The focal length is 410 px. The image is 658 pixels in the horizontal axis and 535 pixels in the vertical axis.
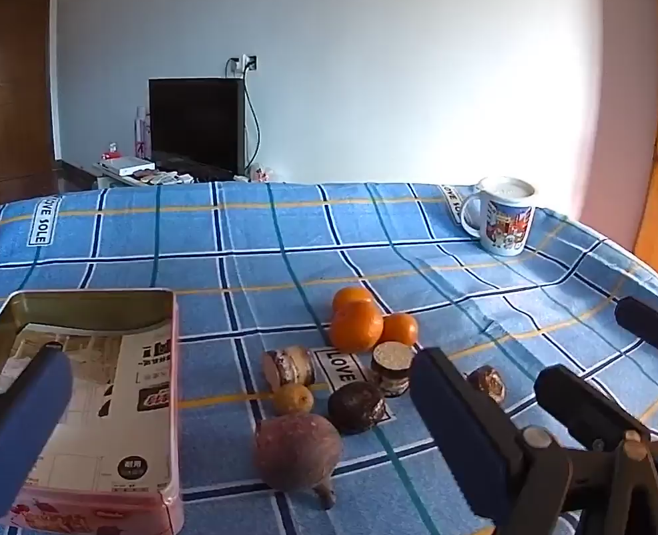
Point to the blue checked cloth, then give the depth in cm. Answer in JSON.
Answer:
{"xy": [251, 246], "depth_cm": 50.2}

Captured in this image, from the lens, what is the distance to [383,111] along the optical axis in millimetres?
1432

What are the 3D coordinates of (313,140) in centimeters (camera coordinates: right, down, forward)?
(-5.2, -53.0, 166.2)

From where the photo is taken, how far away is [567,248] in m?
0.54

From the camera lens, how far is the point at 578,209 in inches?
44.19

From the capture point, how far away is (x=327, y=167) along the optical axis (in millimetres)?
1666

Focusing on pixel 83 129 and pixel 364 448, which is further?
pixel 83 129

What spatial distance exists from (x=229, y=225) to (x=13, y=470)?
466 millimetres

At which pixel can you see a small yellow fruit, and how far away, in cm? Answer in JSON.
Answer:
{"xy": [293, 399], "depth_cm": 26.3}

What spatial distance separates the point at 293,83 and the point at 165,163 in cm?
91.3

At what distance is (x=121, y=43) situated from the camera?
2.33 m

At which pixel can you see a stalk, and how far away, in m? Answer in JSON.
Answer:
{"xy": [297, 451], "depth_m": 0.203}

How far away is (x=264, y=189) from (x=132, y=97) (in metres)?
2.48

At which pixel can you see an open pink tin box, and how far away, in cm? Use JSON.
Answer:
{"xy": [91, 399], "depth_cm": 24.7}

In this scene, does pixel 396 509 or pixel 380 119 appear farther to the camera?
pixel 380 119

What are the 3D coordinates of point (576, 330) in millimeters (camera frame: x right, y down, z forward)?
(292, 76, 408)

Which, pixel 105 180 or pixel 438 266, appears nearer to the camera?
pixel 438 266

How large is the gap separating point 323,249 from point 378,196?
14.6 cm

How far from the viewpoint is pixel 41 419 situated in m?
0.08

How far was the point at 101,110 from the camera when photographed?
2.77 meters

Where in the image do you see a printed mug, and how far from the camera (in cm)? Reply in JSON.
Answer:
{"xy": [504, 216], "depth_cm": 55.1}

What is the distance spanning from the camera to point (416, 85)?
1322mm
